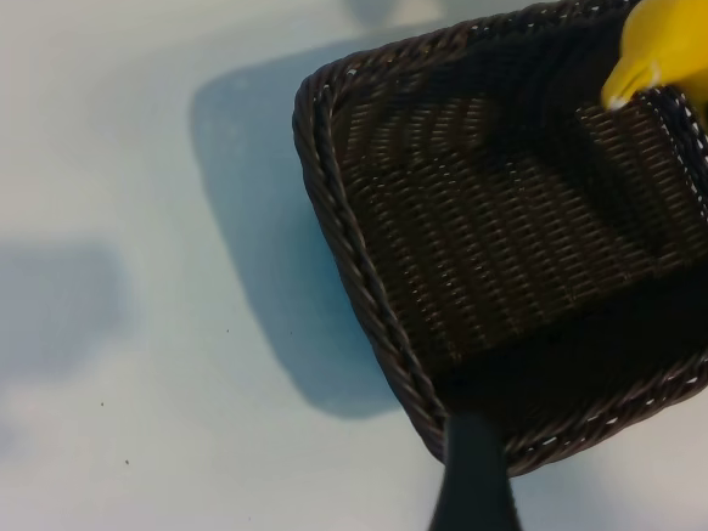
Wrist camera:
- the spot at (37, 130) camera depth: 34 centimeters
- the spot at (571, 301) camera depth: 39 centimeters
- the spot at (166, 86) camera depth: 36 centimeters
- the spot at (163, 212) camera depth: 35 centimeters
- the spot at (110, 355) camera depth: 32 centimeters
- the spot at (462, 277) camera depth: 38 centimeters
